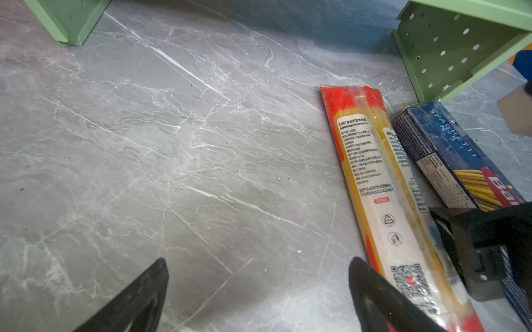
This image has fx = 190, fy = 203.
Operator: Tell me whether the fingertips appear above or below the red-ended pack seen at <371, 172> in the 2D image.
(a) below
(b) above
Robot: (a)
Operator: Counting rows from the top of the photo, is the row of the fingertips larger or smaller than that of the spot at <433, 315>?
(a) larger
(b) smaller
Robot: (b)
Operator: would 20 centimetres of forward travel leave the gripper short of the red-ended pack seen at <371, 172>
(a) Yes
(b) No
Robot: (b)
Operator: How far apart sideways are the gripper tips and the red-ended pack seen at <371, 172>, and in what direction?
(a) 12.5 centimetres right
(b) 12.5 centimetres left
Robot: (a)
